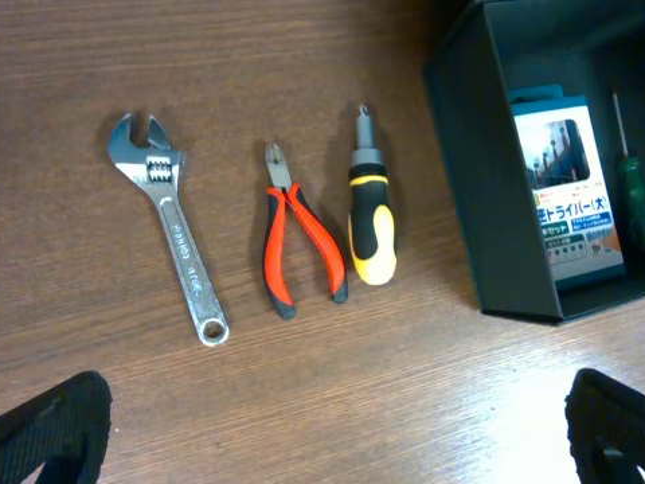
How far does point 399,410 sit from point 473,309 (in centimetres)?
8.7

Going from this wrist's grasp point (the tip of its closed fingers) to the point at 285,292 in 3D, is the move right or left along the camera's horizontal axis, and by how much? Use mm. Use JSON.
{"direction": "left", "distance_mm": 28}

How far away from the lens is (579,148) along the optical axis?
29.9 centimetres

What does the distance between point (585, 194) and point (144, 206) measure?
297 millimetres

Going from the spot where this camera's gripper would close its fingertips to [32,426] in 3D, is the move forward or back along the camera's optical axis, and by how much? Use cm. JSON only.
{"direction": "back", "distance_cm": 2.3}

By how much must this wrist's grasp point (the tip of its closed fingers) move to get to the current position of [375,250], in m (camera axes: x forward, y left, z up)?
(0.171, -0.028, 0.029)

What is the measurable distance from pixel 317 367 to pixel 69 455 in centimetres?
21.0

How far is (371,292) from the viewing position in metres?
0.294

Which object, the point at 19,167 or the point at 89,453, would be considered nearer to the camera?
the point at 89,453

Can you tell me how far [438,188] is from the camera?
1.009 ft

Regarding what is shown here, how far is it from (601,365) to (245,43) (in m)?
0.347

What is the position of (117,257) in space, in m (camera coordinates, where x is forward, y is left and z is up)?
(0.273, 0.124, -0.009)

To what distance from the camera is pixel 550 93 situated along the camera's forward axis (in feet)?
1.062

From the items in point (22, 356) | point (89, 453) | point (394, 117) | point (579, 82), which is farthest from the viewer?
point (579, 82)

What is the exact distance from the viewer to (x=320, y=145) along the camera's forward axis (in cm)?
29.7

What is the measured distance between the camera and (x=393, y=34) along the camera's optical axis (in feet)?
1.026

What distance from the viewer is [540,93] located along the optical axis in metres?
0.323

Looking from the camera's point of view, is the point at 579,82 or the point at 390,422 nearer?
the point at 390,422

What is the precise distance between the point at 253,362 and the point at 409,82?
221mm

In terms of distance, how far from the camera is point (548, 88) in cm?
32.5

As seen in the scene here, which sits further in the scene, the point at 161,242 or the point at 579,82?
the point at 579,82

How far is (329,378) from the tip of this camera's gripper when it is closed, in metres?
0.198

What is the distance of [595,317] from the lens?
0.317 metres

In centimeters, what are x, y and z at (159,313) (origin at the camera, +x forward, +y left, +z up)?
(27.3, 10.0, -4.4)

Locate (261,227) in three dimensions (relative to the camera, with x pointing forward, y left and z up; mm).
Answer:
(287, 39, 9)

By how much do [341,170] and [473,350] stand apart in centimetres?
15.6

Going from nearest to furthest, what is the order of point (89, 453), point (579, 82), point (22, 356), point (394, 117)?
point (89, 453) → point (22, 356) → point (394, 117) → point (579, 82)
